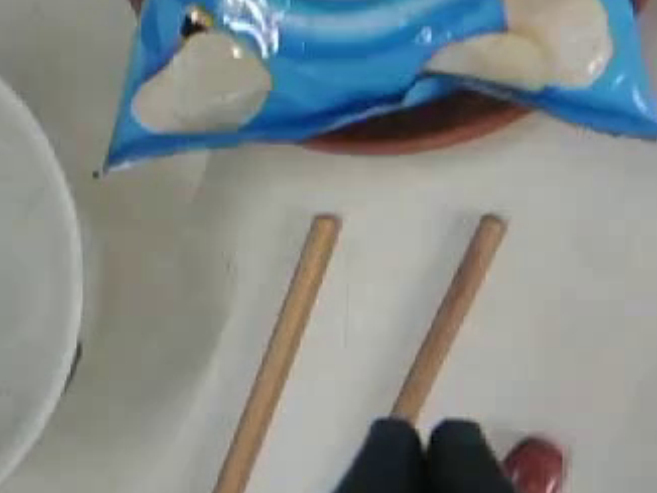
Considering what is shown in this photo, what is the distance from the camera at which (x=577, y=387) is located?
0.817ft

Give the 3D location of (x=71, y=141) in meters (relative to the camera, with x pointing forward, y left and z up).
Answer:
(0.288, 0.073, 0.030)

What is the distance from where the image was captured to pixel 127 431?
0.929ft

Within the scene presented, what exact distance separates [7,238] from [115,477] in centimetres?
7.3

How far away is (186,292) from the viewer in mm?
278

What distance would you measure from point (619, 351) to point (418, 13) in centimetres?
10.1

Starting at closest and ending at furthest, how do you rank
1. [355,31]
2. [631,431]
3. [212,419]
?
[355,31] → [631,431] → [212,419]

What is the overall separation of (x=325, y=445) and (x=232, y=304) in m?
0.046

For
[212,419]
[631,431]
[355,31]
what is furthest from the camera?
[212,419]

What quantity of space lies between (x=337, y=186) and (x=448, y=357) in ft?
0.179

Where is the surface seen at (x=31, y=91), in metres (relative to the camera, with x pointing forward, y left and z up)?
(0.292, 0.085, 0.044)

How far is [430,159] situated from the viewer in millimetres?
260

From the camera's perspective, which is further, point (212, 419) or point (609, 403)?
point (212, 419)

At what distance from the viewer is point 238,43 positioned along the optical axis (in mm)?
217

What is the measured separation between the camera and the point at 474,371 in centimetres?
25.6

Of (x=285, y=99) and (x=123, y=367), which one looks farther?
(x=123, y=367)

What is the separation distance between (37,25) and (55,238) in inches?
2.48

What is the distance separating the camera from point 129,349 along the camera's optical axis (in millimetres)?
283

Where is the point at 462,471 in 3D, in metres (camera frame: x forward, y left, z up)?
(0.100, -0.014, -0.023)

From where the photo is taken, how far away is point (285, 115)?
0.740 feet

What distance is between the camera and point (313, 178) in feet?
0.881

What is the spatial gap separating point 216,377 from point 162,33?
3.88 inches
